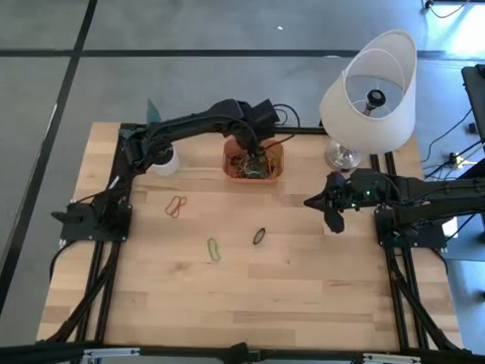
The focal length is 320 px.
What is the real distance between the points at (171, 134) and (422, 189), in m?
0.600
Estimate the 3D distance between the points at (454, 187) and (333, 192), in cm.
26.7
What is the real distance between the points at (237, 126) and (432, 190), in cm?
48.2
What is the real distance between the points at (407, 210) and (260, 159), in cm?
43.9
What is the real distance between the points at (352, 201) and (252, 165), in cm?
28.6
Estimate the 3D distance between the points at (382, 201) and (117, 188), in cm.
67.6
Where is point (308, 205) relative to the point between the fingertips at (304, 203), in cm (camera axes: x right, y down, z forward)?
1.0, 0.5, -0.9
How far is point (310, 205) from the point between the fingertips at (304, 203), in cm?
2.1
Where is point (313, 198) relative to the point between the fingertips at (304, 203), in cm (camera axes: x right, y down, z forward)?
2.2, -1.5, -1.7
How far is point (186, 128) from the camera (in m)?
0.741
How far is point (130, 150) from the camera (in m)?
0.755
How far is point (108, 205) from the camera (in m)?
0.896
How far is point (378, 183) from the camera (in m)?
0.738
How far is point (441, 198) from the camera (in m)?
0.756
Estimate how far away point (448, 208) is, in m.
0.837
